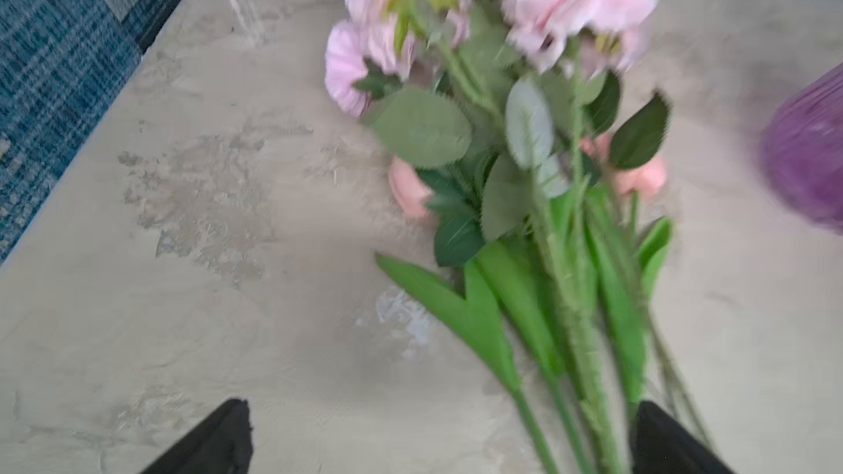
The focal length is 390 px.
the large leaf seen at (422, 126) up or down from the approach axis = up
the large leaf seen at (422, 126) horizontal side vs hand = left
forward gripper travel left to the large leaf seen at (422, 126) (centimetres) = 16
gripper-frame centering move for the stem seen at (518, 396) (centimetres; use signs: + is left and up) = (-4, -9)
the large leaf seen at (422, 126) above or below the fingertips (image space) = above
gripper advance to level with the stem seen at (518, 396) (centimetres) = 8
